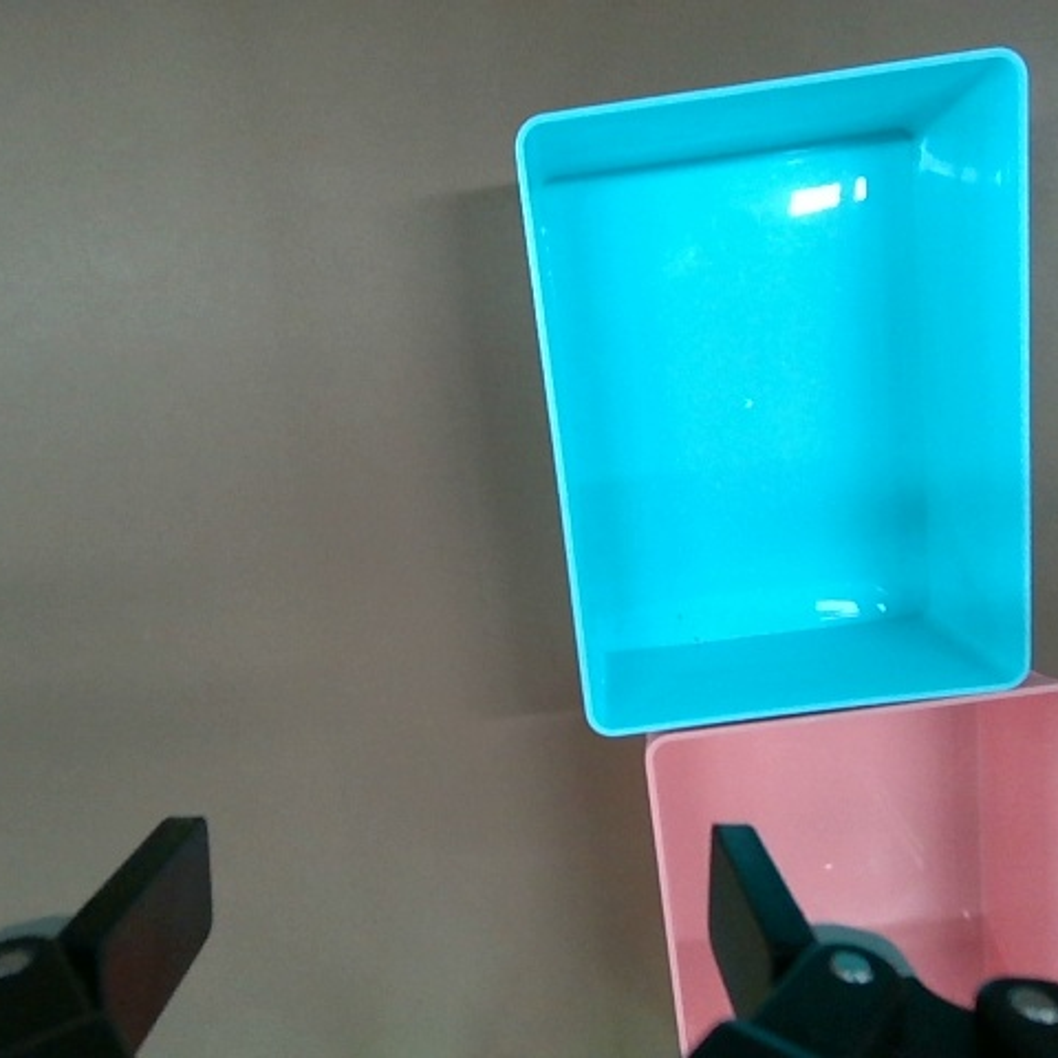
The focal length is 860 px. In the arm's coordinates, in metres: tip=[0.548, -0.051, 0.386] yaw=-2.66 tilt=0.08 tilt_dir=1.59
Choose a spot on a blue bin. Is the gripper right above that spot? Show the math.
Blue bin: pixel (783, 397)
Spot straight below the gripper: (522, 511)
Error right in the image: about 0.163 m
Error up in the image: about 0.070 m
Image right, in the arm's axes = (cos(yaw), sin(yaw)) = (cos(-2.66), sin(-2.66)) = (-0.886, -0.463)
Image up, in the arm's axes = (-sin(yaw), cos(yaw)) = (0.463, -0.886)
Move = error right * image right + error up * image up = 0.163 * (-0.886, -0.463) + 0.070 * (0.463, -0.886) = (-0.112, -0.137) m
New position = tip + move = (0.548, -0.051) + (-0.112, -0.137) = (0.436, -0.188) m
Length of the move = sqrt((-0.112)^2 + (-0.137)^2) = 0.177 m
Lined up (within 0.02 m)? 0.177 >= 0.02, so no
